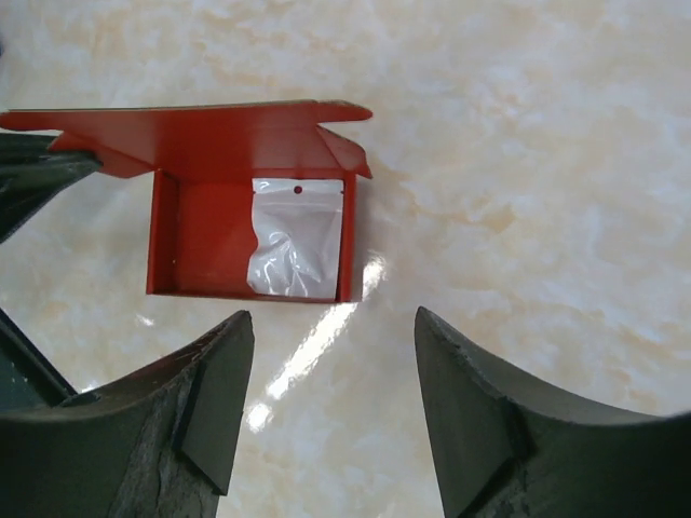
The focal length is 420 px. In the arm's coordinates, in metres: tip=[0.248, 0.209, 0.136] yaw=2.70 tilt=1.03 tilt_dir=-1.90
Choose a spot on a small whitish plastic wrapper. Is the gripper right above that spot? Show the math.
Small whitish plastic wrapper: at (296, 213)
Spot straight below the gripper: (372, 321)
Gap right in the image ~ -0.048 m
Gap up in the image ~ 0.068 m
Image right, in the arm's axes = (cos(yaw), sin(yaw)) = (cos(2.70), sin(2.70)) = (-0.904, 0.427)
Image up, in the arm's axes = (-sin(yaw), cos(yaw)) = (-0.427, -0.904)
Move = gap right * image right + gap up * image up = -0.048 * (-0.904, 0.427) + 0.068 * (-0.427, -0.904) = (0.014, -0.082) m
New position = tip + move = (0.248, 0.209) + (0.014, -0.082) = (0.262, 0.127) m
Distance to move = sqrt(0.014**2 + (-0.082)**2) = 0.083 m
Lined up (within 0.02 m)? 0.083 >= 0.02, so no
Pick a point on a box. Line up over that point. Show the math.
Box: at (205, 153)
Spot straight below the gripper: (372, 321)
Gap right in the image ~ -0.081 m
Gap up in the image ~ 0.087 m
Image right, in the arm's axes = (cos(yaw), sin(yaw)) = (cos(2.70), sin(2.70)) = (-0.904, 0.427)
Image up, in the arm's axes = (-sin(yaw), cos(yaw)) = (-0.427, -0.904)
Move = gap right * image right + gap up * image up = -0.081 * (-0.904, 0.427) + 0.087 * (-0.427, -0.904) = (0.036, -0.113) m
New position = tip + move = (0.248, 0.209) + (0.036, -0.113) = (0.284, 0.096) m
Distance to move = sqrt(0.036**2 + (-0.113)**2) = 0.119 m
Lined up before the move (within 0.02 m)? 0.119 >= 0.02, so no
